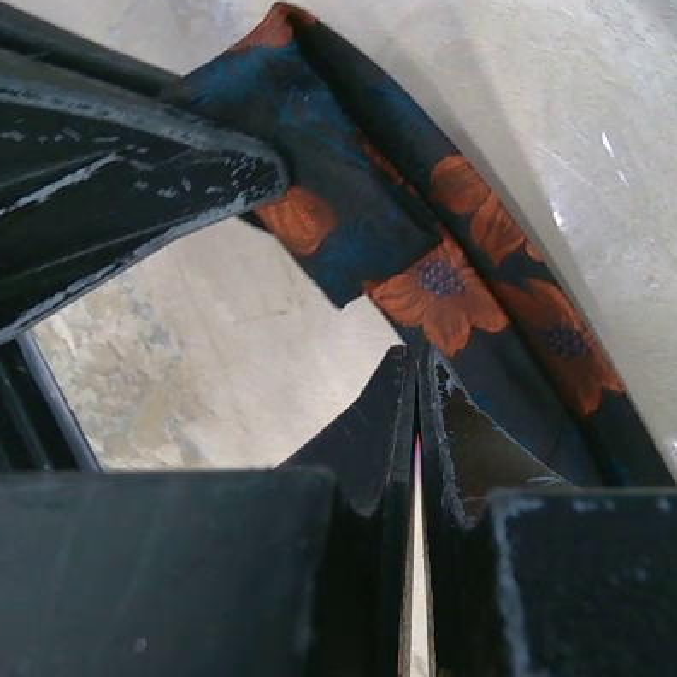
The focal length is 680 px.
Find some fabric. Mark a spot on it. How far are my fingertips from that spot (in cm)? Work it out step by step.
Where the fingertips would meet: pixel (417, 358), depth ≈ 14.9 cm
Fabric: pixel (385, 216), depth ≈ 16.5 cm
Ahead = object depth − fingertip depth = 16.5 − 14.9 = 1.6 cm
Right of the fingertips ≈ -0.8 cm
Down from the fingertips ≈ -3.3 cm
Straight-line distance = √(ahead² + right² + down²) = √(1.6² + (-0.8)² + (-3.3)²) = 3.8 cm
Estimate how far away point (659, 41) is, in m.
0.164
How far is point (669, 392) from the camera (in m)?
0.173
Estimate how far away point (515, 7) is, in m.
0.180
